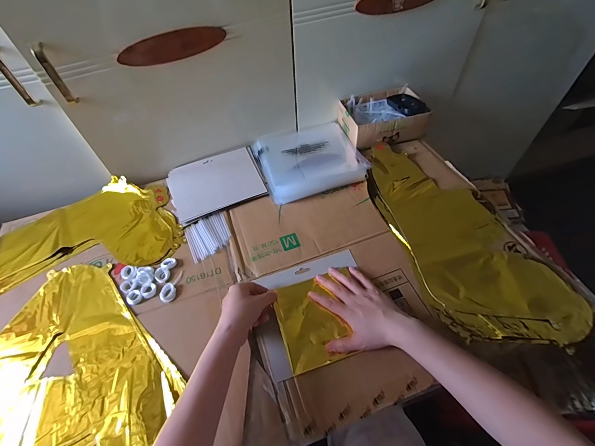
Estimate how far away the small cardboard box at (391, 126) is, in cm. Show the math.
Edges: (340, 125), (430, 109)
Actual span ≈ 22.9 cm
Span in the image = √((430 - 340)² + (125 - 109)²) = 91 px
Focal length ≈ 300 px
Depth = focal length · actual span / span in the image = 300 · 22.9 / 91 = 75.5 cm
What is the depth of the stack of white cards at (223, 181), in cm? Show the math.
Edges: (171, 202), (259, 168)
Actual span ≈ 21.4 cm
Span in the image = √((259 - 171)² + (202 - 168)²) = 94 px
Depth = focal length · actual span / span in the image = 300 · 21.4 / 94 = 68.3 cm
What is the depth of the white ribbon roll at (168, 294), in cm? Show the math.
Edges: (167, 282), (167, 302)
Actual span ≈ 3.5 cm
Span in the image = 302 - 282 = 20 px
Depth = focal length · actual span / span in the image = 300 · 3.5 / 20 = 52.5 cm
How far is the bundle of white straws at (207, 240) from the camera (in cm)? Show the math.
Edges: (188, 244), (229, 228)
Actual span ≈ 8.9 cm
Span in the image = √((229 - 188)² + (244 - 228)²) = 44 px
Depth = focal length · actual span / span in the image = 300 · 8.9 / 44 = 60.7 cm
